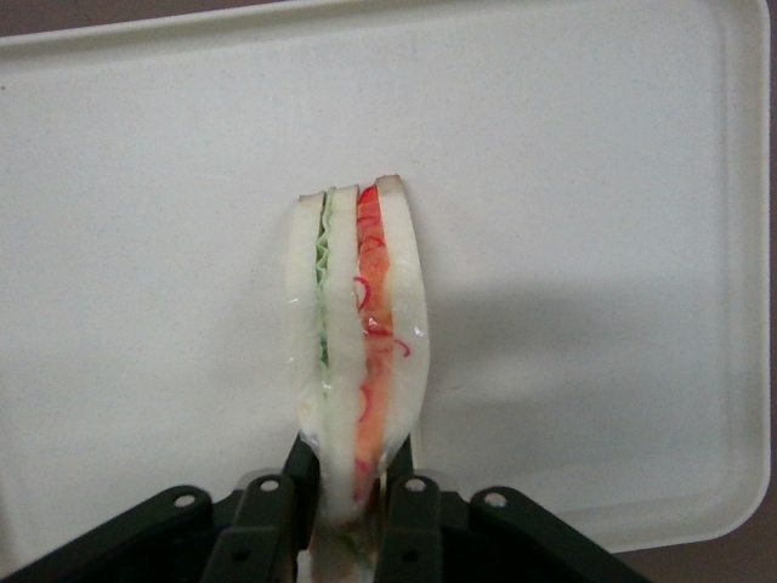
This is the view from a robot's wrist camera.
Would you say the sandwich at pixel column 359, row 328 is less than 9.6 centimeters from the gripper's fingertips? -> Yes
